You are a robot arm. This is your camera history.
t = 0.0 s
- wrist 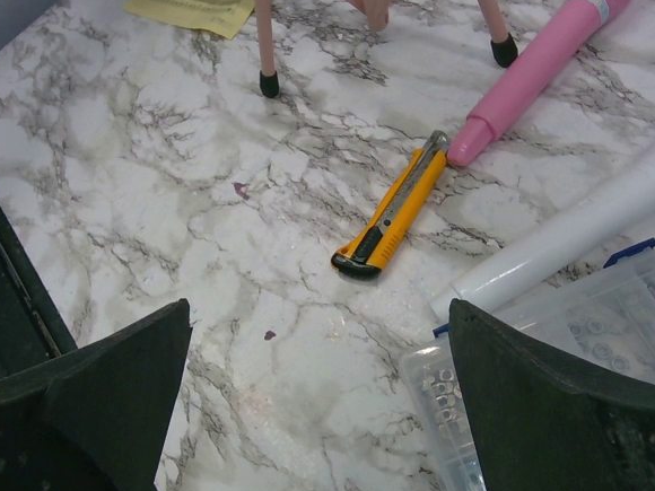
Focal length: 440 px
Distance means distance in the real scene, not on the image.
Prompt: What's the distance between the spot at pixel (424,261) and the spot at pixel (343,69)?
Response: That's roughly 22.5 cm.

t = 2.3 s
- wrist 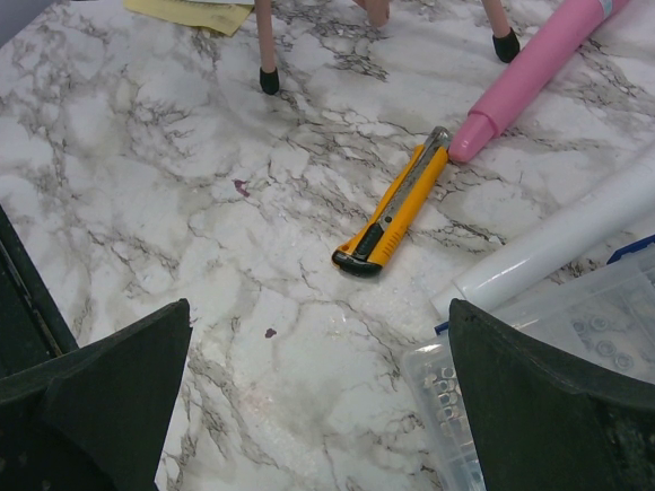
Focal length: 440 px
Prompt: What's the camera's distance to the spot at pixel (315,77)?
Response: Maybe 45.1 cm.

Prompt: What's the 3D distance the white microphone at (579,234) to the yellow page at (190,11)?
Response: approx 51.9 cm

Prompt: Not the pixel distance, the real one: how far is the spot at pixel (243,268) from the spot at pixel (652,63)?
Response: Close to 37.4 cm.

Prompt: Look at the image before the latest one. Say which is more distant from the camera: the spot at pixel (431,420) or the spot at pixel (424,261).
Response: The more distant is the spot at pixel (424,261).

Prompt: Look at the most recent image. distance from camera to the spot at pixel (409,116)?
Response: About 39.8 cm from the camera.

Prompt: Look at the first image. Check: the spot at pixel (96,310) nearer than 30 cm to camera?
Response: no

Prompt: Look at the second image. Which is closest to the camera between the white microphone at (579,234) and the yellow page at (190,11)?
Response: The white microphone sits closer.

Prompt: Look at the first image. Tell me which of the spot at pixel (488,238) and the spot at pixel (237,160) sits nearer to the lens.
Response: The spot at pixel (488,238) sits closer.

